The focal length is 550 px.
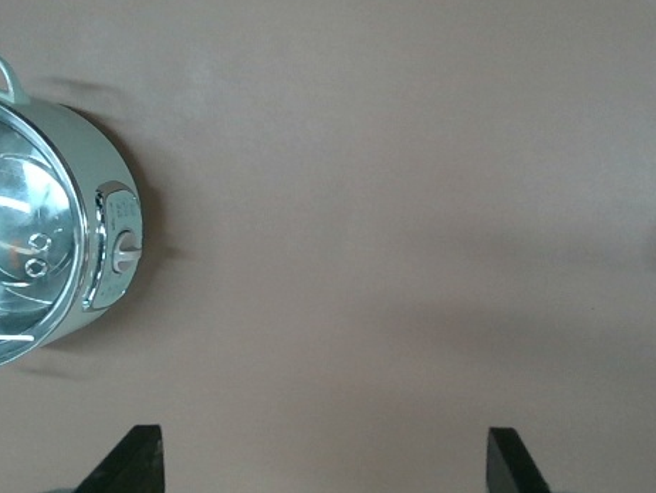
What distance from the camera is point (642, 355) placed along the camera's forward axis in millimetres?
592

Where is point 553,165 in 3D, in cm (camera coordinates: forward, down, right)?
(57.1, -8.6, 23.9)

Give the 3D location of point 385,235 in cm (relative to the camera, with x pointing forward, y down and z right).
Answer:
(59.1, -1.2, 6.2)

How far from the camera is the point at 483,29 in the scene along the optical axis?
55.7 cm

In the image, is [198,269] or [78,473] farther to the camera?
[78,473]

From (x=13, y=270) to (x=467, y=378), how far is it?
1.569 feet

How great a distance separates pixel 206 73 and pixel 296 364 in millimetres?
327

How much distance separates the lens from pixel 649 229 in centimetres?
57.4

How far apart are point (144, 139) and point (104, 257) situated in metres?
0.157

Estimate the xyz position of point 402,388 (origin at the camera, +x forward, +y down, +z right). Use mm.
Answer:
(613, 159, 84)

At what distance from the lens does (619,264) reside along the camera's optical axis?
580 millimetres

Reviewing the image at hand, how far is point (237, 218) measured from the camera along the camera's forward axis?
1.964 feet

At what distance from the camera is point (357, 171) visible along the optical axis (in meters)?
0.584

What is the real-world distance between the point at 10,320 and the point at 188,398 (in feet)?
0.661

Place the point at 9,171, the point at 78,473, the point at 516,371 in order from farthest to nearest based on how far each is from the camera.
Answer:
1. the point at 78,473
2. the point at 516,371
3. the point at 9,171

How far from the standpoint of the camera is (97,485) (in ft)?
0.394

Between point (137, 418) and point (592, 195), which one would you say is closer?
point (592, 195)

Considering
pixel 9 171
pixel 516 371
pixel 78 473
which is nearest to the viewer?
pixel 9 171

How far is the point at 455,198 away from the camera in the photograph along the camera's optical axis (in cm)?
58.2

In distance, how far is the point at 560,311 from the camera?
59.1 cm

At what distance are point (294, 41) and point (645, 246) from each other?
0.434 m

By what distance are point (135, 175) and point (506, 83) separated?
40.3 cm

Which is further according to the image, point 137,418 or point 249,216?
point 137,418
